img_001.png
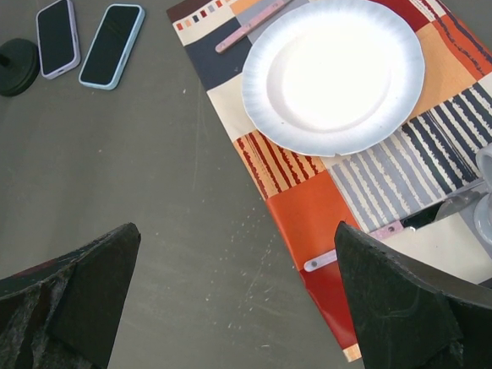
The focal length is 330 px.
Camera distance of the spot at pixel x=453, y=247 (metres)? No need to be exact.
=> 0.34
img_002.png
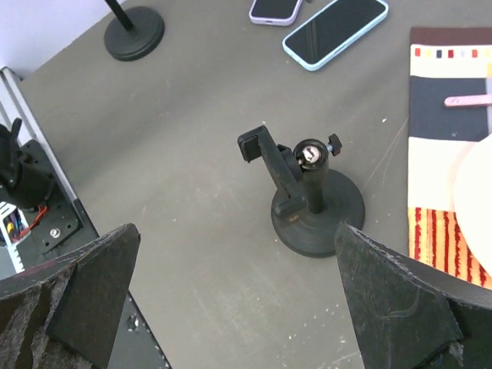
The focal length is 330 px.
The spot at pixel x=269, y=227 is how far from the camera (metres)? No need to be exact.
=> 0.42
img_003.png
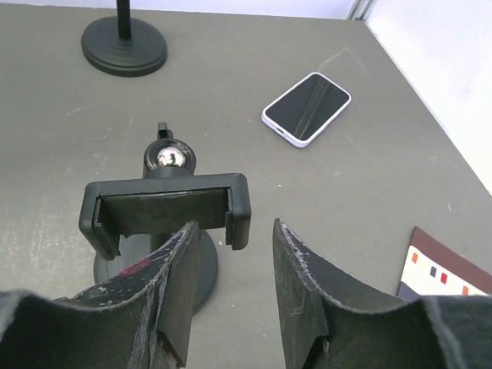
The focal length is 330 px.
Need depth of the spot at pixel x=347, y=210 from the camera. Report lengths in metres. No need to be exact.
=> 0.41
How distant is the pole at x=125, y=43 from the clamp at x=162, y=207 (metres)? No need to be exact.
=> 0.38
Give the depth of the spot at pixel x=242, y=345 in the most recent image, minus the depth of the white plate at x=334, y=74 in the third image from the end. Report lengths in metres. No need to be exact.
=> -0.11
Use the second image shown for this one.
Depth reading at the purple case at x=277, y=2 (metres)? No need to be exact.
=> 0.53
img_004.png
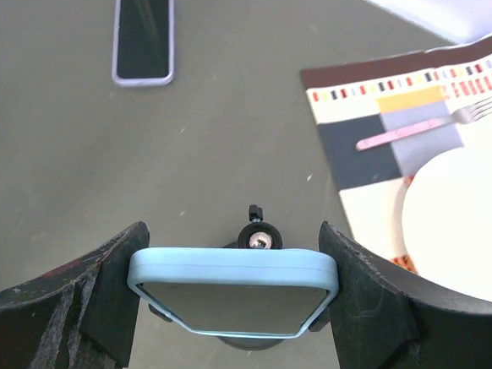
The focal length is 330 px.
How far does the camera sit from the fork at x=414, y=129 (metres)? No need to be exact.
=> 0.43
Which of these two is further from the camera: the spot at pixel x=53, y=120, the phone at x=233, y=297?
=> spot at pixel x=53, y=120
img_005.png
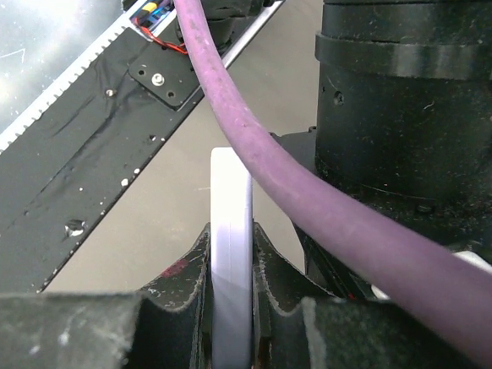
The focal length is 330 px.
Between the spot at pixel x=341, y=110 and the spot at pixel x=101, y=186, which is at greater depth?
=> spot at pixel x=101, y=186
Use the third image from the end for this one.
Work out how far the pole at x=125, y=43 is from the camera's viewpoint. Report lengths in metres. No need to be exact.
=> 0.44
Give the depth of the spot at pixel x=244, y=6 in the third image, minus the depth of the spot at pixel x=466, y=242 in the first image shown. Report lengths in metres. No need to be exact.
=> 0.27
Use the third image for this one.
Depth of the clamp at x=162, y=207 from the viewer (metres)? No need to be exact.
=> 0.15
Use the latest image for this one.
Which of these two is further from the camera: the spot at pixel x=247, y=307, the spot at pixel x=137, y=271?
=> spot at pixel x=137, y=271
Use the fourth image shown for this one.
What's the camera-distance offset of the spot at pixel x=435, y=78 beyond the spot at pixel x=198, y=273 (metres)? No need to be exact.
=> 0.35
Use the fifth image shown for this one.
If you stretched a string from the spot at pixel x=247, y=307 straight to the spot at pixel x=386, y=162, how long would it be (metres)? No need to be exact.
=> 0.05
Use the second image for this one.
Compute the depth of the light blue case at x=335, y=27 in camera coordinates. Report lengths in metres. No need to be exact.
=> 0.49
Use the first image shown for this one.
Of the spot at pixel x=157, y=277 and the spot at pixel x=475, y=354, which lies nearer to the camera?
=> spot at pixel x=475, y=354
